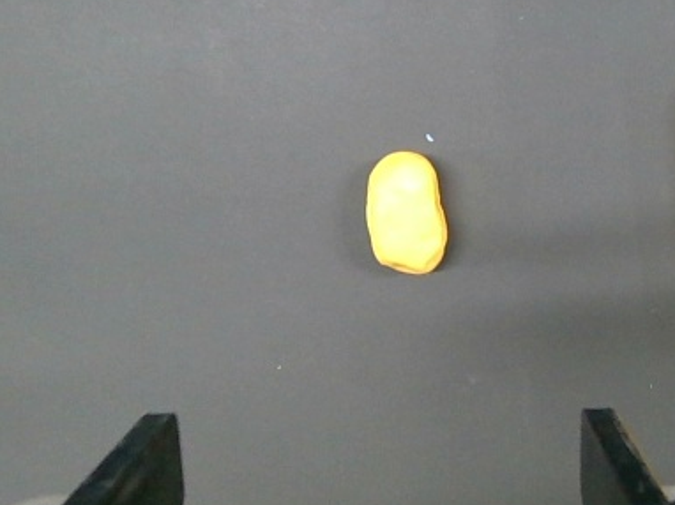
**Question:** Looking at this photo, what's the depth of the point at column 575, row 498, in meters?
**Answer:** Around 0.581 meters.

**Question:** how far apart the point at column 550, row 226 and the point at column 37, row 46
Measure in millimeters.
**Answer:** The distance is about 425 millimeters.

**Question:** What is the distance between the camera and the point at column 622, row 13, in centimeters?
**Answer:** Its depth is about 48.4 centimeters.

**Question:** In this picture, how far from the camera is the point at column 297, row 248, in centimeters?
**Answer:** 56.3 centimeters.

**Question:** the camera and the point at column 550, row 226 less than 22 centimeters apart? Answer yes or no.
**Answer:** no

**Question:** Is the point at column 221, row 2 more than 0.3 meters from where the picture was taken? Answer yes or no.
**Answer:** yes

